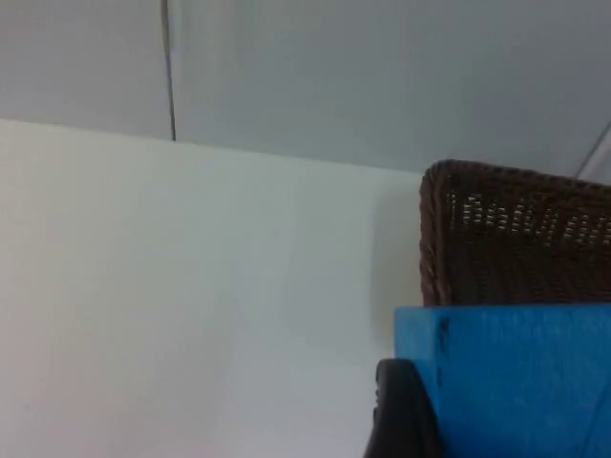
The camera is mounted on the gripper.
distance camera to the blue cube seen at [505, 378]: 4 in.
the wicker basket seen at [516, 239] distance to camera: 20 in.
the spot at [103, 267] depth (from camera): 18 in.
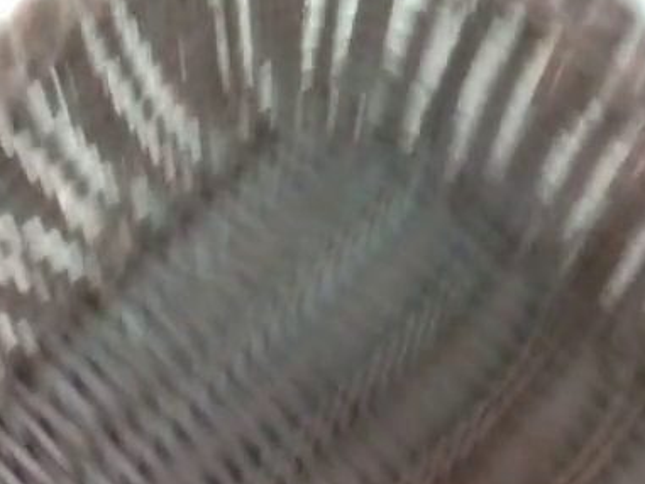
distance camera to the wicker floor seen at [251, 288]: 9 in.
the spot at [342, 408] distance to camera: 9 in.
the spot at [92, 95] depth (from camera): 8 in.
